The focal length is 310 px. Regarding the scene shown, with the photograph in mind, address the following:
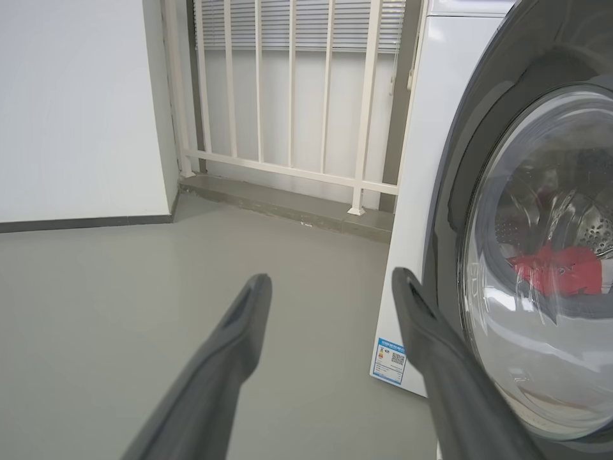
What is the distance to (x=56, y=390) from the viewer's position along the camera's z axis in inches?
24.85

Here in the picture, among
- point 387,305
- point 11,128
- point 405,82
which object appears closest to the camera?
point 387,305

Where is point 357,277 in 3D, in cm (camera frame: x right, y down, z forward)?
(16.2, 15.3, 99.4)

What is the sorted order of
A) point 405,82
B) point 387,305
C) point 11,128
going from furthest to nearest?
point 11,128 → point 405,82 → point 387,305

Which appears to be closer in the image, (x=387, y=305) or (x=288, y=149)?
(x=387, y=305)

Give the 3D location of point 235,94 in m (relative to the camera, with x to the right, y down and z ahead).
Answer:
(-0.292, -0.555, 1.299)

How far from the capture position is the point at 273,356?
71.1 cm

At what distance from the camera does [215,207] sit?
149.7 centimetres

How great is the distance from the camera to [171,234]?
1234 mm

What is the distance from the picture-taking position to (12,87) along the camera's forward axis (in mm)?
1077

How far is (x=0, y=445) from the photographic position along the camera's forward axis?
1.732 ft

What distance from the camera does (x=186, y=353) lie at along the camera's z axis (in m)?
0.721

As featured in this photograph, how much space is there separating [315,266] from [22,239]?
1.054 meters

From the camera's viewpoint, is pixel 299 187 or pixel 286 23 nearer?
pixel 286 23

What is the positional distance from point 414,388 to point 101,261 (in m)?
0.997

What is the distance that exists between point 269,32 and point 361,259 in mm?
859

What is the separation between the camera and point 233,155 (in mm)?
1413

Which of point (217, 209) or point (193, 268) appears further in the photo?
point (217, 209)

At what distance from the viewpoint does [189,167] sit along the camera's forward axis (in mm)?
1563

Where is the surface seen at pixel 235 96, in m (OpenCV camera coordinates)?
(-0.292, -0.551, 1.302)

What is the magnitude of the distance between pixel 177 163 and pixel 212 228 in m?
0.426

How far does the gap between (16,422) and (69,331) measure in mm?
237

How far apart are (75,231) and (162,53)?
2.498 ft
